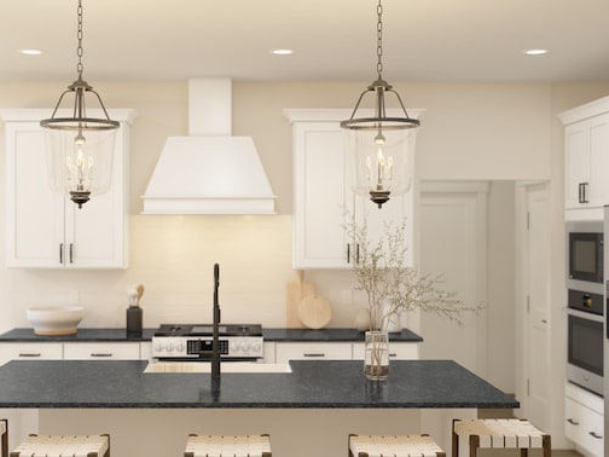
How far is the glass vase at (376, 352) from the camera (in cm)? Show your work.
Edge pixels: (376, 330), (376, 380)
Actual size ≈ 24.0 cm
Size in the image = 380 − 330 = 50 px
Focal length ≈ 850 px
Distance from the camera = focal length × actual size ÷ size in the image = 850 × 24.0 ÷ 50 = 408.0 cm
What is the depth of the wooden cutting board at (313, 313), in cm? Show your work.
Edge pixels: (313, 294), (313, 329)
Actual size ≈ 26.1 cm
Size in the image = 329 − 294 = 35 px
Distance from the camera = focal length × actual size ÷ size in the image = 850 × 26.1 ÷ 35 = 633.9 cm
